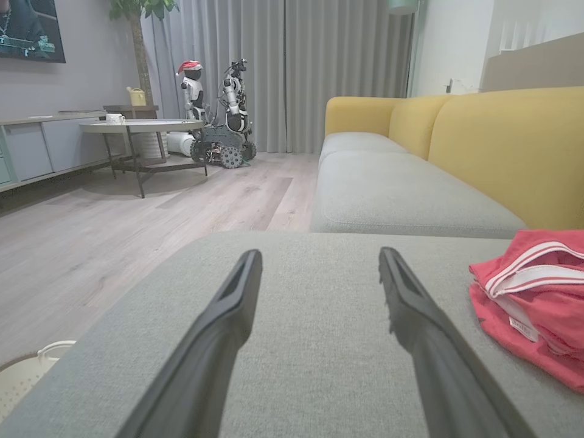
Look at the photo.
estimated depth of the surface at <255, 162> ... 324.8 cm
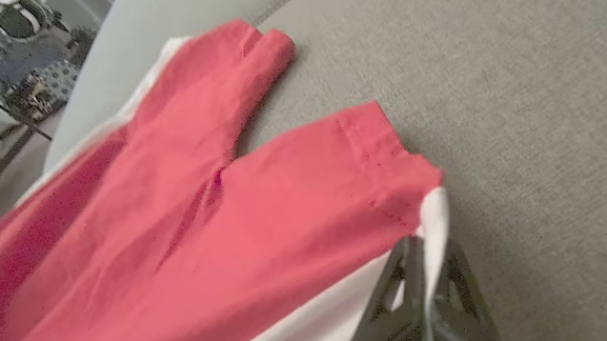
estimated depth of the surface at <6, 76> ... 302.7 cm
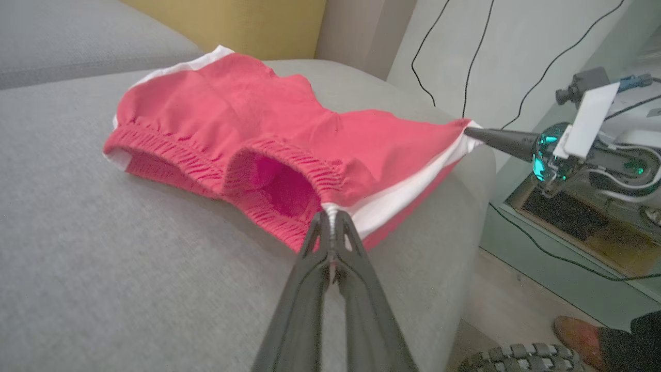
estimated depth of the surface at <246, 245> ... 17.3 cm
